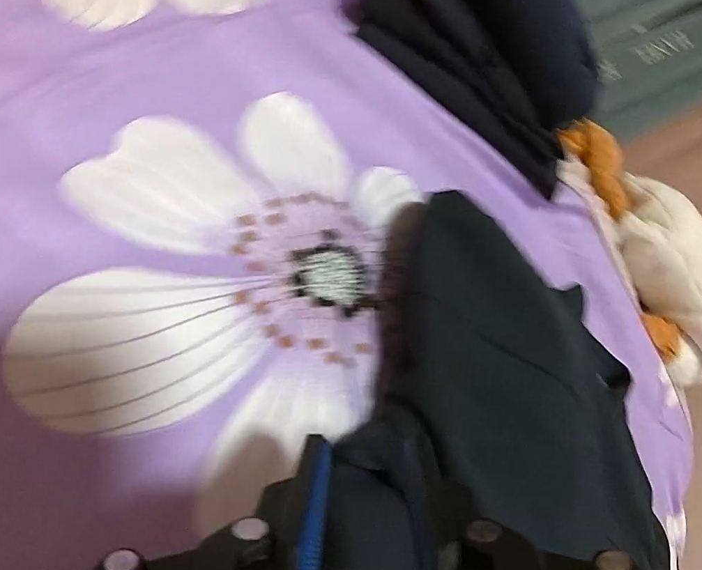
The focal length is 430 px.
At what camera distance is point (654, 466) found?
559 mm

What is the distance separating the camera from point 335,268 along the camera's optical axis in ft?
0.688

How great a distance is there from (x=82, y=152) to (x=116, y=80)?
49 mm

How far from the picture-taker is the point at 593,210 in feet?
1.658

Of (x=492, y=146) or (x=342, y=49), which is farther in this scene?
(x=492, y=146)

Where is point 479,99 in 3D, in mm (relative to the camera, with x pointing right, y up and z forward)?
(126, 191, 392)

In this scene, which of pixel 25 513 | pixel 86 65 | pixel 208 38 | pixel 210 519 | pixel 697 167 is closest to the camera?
pixel 25 513

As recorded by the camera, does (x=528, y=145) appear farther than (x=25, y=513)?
Yes

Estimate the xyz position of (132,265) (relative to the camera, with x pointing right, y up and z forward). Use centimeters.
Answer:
(-7.6, 0.9, 13.6)

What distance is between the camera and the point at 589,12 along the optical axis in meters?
0.832

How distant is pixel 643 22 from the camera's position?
78.8 cm

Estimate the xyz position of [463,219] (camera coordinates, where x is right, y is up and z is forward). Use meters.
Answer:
(0.066, 0.039, 0.245)

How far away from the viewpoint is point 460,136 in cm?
39.5

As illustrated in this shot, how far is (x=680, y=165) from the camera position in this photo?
95.6cm

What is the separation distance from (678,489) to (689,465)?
79 millimetres

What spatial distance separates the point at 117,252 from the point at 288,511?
4.11 inches

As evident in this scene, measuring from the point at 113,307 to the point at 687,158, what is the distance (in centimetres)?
138.4

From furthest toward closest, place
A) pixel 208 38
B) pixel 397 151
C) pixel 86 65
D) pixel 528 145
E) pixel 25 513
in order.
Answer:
pixel 528 145, pixel 397 151, pixel 208 38, pixel 86 65, pixel 25 513

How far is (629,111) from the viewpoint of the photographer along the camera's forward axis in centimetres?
95.1

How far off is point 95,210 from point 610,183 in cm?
77.5

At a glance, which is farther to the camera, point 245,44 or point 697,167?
point 697,167

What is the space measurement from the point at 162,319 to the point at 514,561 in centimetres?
12.6

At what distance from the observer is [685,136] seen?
89.8cm
